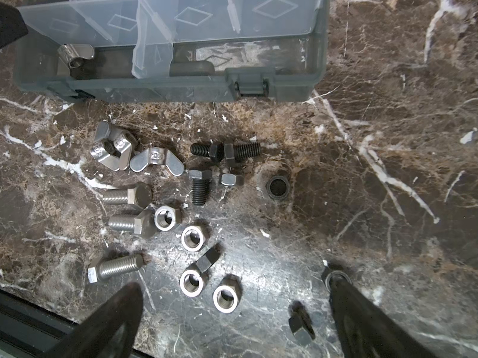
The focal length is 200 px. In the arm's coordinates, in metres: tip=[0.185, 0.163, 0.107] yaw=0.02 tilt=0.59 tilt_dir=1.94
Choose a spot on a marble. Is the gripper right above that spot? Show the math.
Marble: pixel (399, 154)
Going straight down, the gripper lands at: (260, 243)
Offset right in the image ≈ 0.119 m
Offset up in the image ≈ 0.076 m
Image right, in the arm's axes = (cos(yaw), sin(yaw)) = (cos(0.02), sin(0.02)) = (1.000, 0.020)
Image up, in the arm's axes = (-sin(yaw), cos(yaw)) = (-0.020, 1.000)
Move = offset right × image right + offset up × image up = 0.119 × (1.000, 0.020) + 0.076 × (-0.020, 1.000) = (0.117, 0.078) m
New position = tip + move = (0.185, 0.163) + (0.117, 0.078) = (0.302, 0.241) m
Distance to move = √(0.117² + 0.078²) = 0.141 m
Lined up (within 0.02 m)? 0.141 ≥ 0.02, so no
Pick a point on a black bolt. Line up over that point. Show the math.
Black bolt: pixel (212, 151)
Going straight down, the gripper lands at: (260, 243)
Offset right in the image ≈ -0.043 m
Offset up in the image ≈ 0.081 m
Image right, in the arm's axes = (cos(yaw), sin(yaw)) = (cos(0.02), sin(0.02)) = (1.000, 0.020)
Image up, in the arm's axes = (-sin(yaw), cos(yaw)) = (-0.020, 1.000)
Move = offset right × image right + offset up × image up = -0.043 × (1.000, 0.020) + 0.081 × (-0.020, 1.000) = (-0.045, 0.080) m
New position = tip + move = (0.185, 0.163) + (-0.045, 0.080) = (0.140, 0.243) m
Distance to move = √((-0.045)² + 0.080²) = 0.092 m
Lined up already (within 0.02 m)? 0.092 ≥ 0.02, so no
